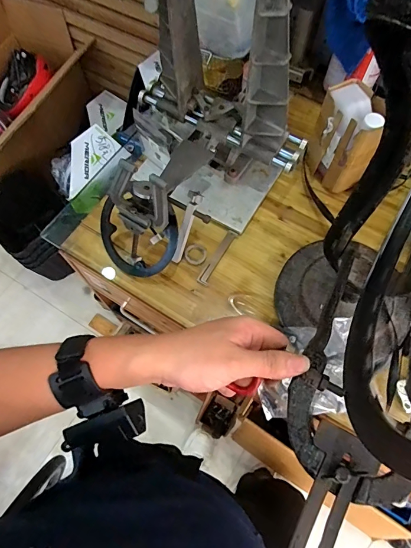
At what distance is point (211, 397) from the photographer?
4.195ft

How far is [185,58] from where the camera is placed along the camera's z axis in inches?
25.43

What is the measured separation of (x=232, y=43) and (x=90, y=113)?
1077 mm

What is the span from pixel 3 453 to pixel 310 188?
140.9 centimetres

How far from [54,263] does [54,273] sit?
0.245 feet

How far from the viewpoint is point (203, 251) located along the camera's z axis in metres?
0.74

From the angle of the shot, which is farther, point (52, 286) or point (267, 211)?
point (52, 286)

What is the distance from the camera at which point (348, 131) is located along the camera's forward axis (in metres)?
0.67

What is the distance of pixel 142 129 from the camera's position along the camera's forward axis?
2.509 ft

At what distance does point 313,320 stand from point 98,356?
44.7 centimetres

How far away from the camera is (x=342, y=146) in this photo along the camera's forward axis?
0.69 meters

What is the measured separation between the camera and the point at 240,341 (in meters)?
0.30

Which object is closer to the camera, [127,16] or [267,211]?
[267,211]

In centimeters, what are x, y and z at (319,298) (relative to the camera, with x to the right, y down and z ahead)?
(21.0, 4.5, 64.8)

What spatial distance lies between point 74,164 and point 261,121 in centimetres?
89.9

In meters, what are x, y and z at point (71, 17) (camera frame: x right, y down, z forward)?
(-0.565, -1.085, 1.491)

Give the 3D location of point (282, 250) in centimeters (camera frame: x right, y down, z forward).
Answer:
(16.3, -5.1, 74.5)

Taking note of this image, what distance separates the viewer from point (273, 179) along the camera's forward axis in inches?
31.36

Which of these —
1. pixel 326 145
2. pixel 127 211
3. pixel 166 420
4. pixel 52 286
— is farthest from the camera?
pixel 52 286

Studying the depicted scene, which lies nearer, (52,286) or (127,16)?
(127,16)

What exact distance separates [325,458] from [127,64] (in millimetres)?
1589

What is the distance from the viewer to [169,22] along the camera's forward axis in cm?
56.6

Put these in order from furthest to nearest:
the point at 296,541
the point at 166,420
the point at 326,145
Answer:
1. the point at 166,420
2. the point at 326,145
3. the point at 296,541
